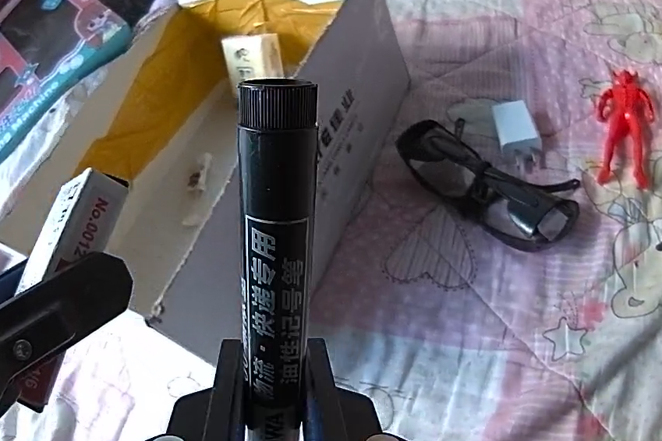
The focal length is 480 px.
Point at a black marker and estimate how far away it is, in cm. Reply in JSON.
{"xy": [274, 108], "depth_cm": 7.7}
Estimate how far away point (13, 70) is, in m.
0.69
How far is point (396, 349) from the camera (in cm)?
28.1
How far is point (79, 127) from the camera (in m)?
0.40
